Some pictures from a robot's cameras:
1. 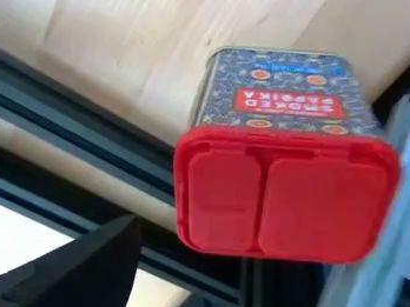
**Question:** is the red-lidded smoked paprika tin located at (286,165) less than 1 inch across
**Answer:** No.

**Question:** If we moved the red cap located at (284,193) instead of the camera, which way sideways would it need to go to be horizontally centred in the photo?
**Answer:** Left.

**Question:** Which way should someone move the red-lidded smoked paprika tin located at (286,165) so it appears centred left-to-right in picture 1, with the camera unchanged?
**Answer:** Left.

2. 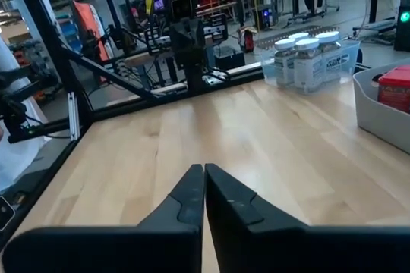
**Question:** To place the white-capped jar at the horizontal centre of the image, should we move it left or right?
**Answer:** Left.

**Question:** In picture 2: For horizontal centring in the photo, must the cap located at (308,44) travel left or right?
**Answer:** Left.

